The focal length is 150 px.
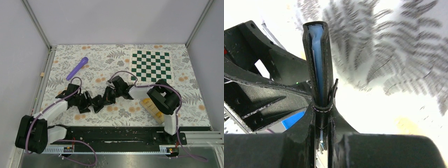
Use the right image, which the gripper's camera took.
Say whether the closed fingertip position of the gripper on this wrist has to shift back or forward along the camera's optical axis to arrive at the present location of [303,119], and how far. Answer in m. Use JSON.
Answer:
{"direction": "back", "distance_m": 0.052}

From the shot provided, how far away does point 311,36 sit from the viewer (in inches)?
3.78

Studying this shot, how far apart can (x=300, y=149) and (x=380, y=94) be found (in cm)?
11.0

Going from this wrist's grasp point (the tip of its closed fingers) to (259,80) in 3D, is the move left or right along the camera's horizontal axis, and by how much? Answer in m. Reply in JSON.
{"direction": "left", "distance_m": 0.058}

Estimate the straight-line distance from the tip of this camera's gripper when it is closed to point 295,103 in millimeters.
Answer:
29

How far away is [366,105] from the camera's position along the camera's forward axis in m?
0.178

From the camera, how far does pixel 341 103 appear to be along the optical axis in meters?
0.244

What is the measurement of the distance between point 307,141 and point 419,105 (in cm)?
8.4

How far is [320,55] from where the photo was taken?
94mm

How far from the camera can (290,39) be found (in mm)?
307

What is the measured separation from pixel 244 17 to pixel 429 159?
61.1 cm

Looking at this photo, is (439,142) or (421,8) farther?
(421,8)

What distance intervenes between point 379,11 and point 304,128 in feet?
0.279

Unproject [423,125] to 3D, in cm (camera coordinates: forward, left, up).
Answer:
(11.8, -6.5, -3.1)

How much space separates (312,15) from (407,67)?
12.3 cm

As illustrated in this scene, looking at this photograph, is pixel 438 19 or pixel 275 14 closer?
pixel 438 19

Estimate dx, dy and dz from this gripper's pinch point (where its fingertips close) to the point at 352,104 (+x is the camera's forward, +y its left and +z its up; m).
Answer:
(0.061, -0.036, -0.008)

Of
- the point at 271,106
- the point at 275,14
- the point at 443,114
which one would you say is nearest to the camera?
the point at 443,114

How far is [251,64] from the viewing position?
187 millimetres

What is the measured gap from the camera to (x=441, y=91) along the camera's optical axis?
0.303ft

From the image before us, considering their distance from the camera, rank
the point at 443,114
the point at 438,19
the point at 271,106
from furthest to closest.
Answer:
1. the point at 271,106
2. the point at 443,114
3. the point at 438,19

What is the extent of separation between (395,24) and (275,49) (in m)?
0.154

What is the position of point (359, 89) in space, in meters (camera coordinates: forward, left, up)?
(0.173, -0.026, -0.007)

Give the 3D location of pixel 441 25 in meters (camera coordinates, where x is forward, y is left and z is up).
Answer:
(0.075, -0.049, 0.027)

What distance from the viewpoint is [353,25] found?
0.410ft

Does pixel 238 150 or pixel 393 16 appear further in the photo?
pixel 393 16

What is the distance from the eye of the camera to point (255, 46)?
191mm
